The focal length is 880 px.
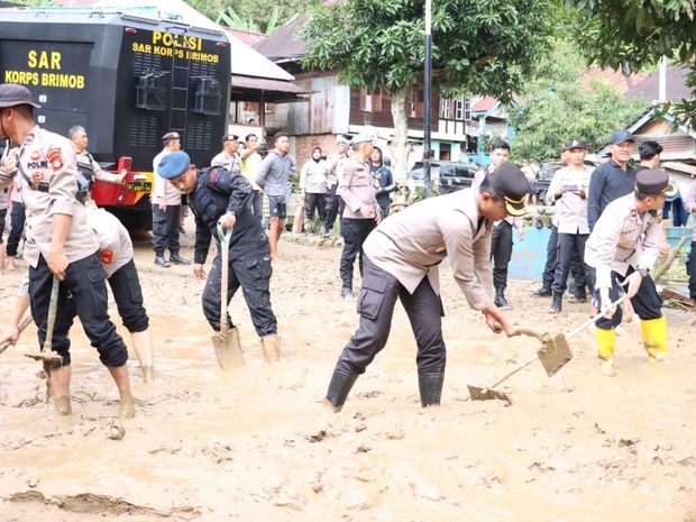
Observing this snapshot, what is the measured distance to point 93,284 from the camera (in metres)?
4.89

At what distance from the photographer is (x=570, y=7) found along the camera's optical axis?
5105 mm

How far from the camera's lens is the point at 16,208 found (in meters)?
10.6

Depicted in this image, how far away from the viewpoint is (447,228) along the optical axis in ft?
15.2

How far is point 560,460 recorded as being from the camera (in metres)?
4.13

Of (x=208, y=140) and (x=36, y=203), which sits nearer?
(x=36, y=203)

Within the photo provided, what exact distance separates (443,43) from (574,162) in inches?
463

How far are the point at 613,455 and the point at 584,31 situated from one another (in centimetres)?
519

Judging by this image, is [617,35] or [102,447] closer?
[102,447]

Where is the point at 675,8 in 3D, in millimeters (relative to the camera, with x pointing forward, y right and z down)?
(4752, 1750, -1351)

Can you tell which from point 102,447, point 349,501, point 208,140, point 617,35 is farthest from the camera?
point 208,140

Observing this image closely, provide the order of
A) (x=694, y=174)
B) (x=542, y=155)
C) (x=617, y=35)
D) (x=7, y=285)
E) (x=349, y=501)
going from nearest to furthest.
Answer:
(x=349, y=501) < (x=617, y=35) < (x=7, y=285) < (x=694, y=174) < (x=542, y=155)

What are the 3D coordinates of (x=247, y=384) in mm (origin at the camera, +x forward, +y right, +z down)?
(6287, -718, 883)

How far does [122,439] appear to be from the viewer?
4.63 m

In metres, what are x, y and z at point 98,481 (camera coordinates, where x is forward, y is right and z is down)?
(3.99, -1.14, 1.00)

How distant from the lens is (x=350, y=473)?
4.00 m

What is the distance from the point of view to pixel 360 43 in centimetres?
2082

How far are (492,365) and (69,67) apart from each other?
8244 mm

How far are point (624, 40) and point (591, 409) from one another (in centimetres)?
260

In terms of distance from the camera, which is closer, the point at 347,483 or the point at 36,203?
the point at 347,483

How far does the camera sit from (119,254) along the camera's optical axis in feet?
18.4

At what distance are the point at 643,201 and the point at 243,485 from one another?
3.76 meters

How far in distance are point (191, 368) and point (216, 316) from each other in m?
0.46
